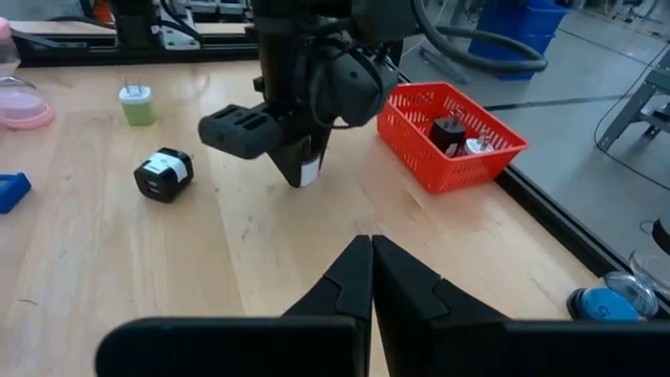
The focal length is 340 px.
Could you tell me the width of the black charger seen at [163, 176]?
5.0 centimetres
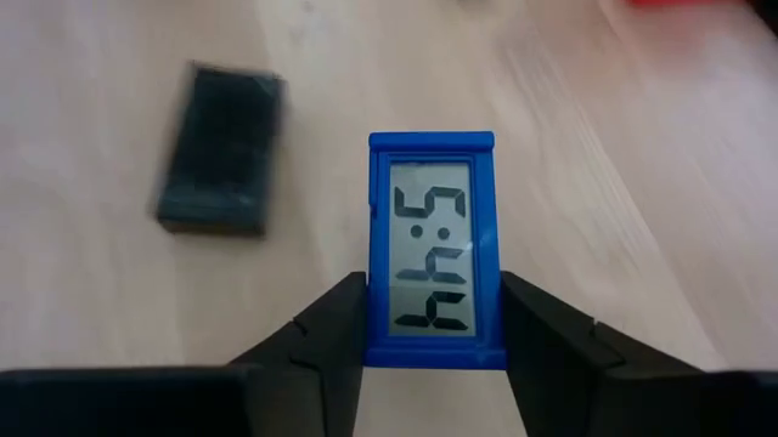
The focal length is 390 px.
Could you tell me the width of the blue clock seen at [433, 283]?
3.2 centimetres
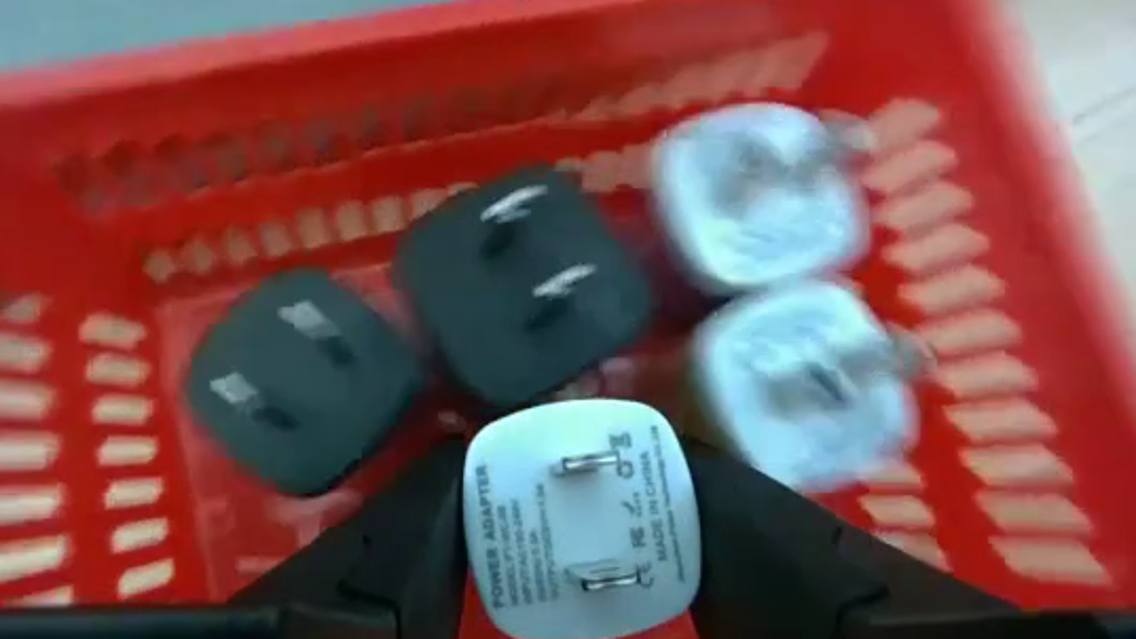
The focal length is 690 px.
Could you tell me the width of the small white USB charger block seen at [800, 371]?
3.1 centimetres
